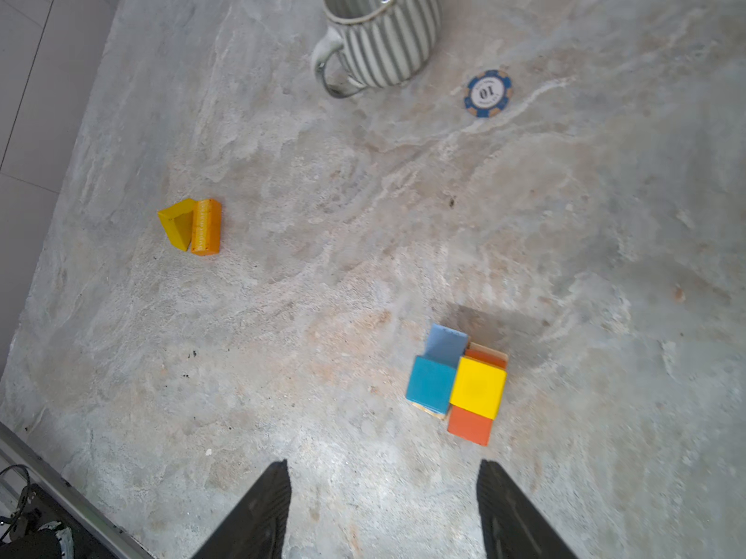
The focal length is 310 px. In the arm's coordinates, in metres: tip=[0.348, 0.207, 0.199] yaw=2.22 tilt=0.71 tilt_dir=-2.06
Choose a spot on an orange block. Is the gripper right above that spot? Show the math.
Orange block: pixel (470, 426)
Where the gripper would land: (441, 412)
Offset right in the picture ≈ 0.017 m
Offset up in the picture ≈ -0.013 m
Picture right, in the arm's axes = (cos(yaw), sin(yaw)) = (cos(2.22), sin(2.22)) = (-0.605, 0.797)
Picture up, in the arm's axes = (-sin(yaw), cos(yaw)) = (-0.797, -0.605)
Move = offset right × picture right + offset up × picture up = 0.017 × (-0.605, 0.797) + (-0.013) × (-0.797, -0.605) = (0.000, 0.021) m
Goal = tip + move = (0.348, 0.207) + (0.000, 0.021) = (0.348, 0.228) m
Distance to move = √(0.000² + 0.021²) = 0.021 m
Lined up (within 0.02 m)? 0.021 ≥ 0.02, so no
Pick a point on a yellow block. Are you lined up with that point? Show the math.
Yellow block: pixel (175, 216)
Where the gripper would land: (441, 412)
Offset right in the picture ≈ -0.302 m
Offset up in the picture ≈ 0.186 m
Picture right, in the arm's axes = (cos(yaw), sin(yaw)) = (cos(2.22), sin(2.22)) = (-0.605, 0.797)
Picture up, in the arm's axes = (-sin(yaw), cos(yaw)) = (-0.797, -0.605)
Move = offset right × picture right + offset up × picture up = -0.302 × (-0.605, 0.797) + 0.186 × (-0.797, -0.605) = (0.034, -0.353) m
Goal = tip + move = (0.348, 0.207) + (0.034, -0.353) = (0.382, -0.146) m
Distance to move = √(0.034² + (-0.353)²) = 0.355 m
Lined up (within 0.02 m)? 0.355 ≥ 0.02, so no
